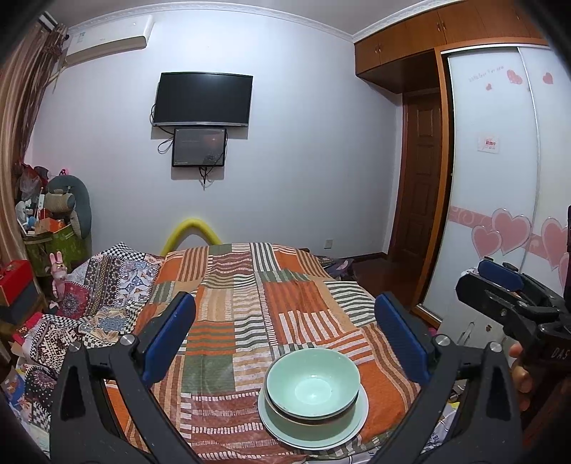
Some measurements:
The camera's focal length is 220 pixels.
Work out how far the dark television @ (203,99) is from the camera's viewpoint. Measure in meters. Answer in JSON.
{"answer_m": 1.33}

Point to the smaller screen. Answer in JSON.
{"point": [199, 147]}

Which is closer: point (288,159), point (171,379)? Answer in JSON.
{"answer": "point (171,379)"}

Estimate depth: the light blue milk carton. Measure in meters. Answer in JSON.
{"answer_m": null}

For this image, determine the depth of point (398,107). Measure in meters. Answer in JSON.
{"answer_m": 2.05}

